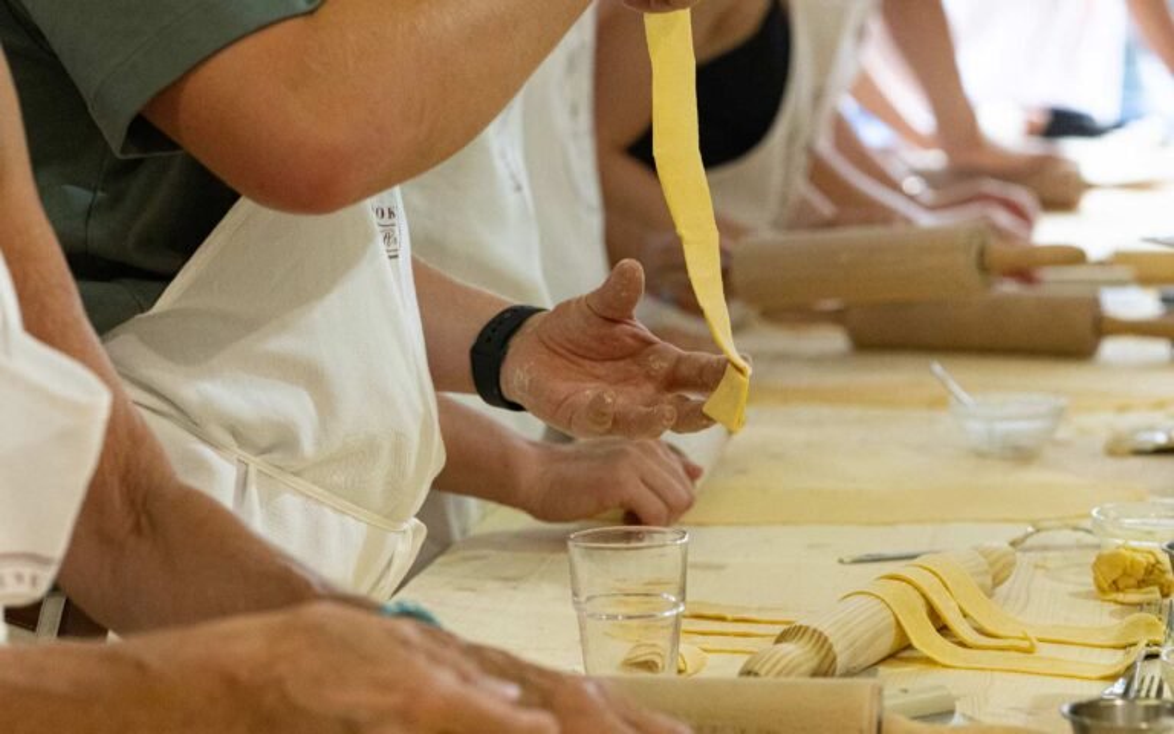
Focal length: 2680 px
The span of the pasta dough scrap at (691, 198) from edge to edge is 0.03 meters.
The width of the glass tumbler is 0.07 meters.
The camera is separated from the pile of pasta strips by 1.76 meters.
